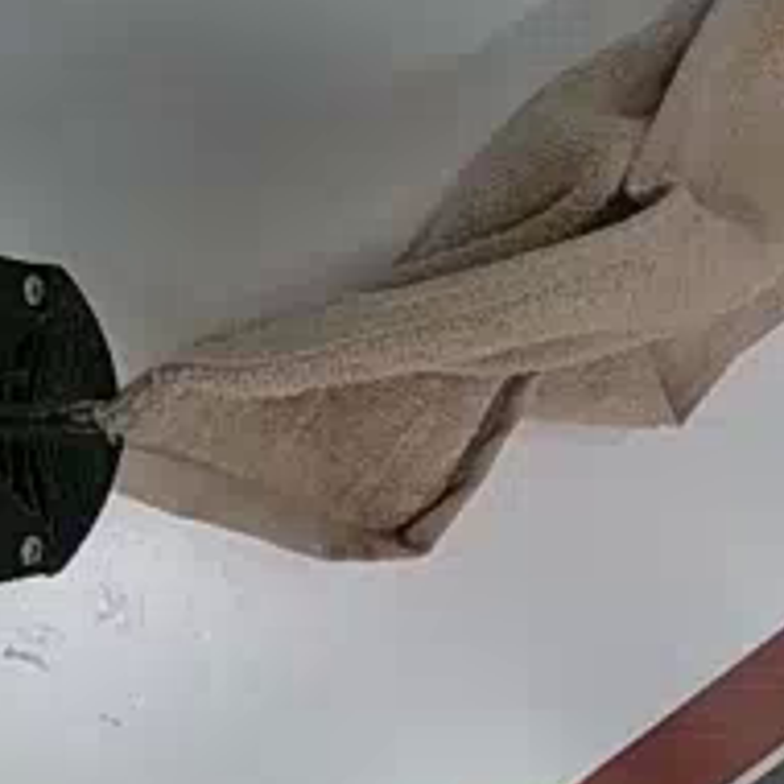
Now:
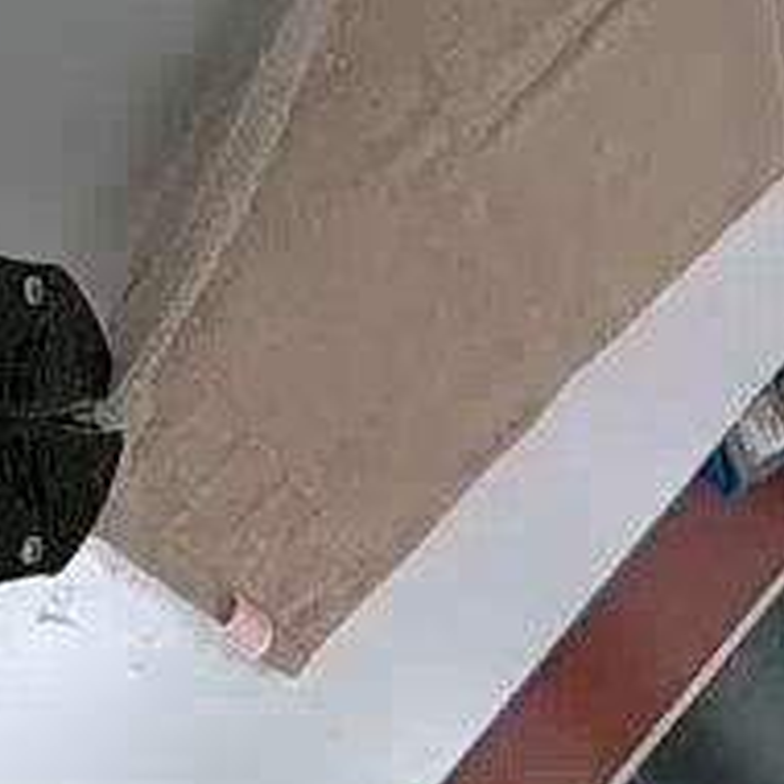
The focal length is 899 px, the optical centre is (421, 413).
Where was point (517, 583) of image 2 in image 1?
[572, 698]
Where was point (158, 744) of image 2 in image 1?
out of view
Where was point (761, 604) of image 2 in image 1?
out of view
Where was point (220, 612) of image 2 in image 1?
moved
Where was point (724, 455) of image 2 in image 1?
out of view
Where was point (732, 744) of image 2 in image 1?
out of view
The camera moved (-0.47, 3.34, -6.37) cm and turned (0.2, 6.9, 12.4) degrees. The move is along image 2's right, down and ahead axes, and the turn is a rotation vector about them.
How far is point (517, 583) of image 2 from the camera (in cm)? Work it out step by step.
Match in image 1: (572, 698)
Lens distortion: small
Without the rotation = (572, 698) rotated by (-0.2, -6.9, -12.4) degrees = (520, 670)
Shift in y = 670 - 583 = 87 px
Pixels from centre = 670 - 413 = 257 px
Depth = (focal length * move down - pixels from centre * move ahead) / shift = (899 * 3.34 - 257 * (-6.37)) / 87 = (3002.66 - (-1637.09)) / 87 = 4639.75 / 87 = 53.3 cm
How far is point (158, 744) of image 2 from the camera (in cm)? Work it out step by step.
Match in image 1: out of view, so can't triangulate
Depth ~ 41.0 cm
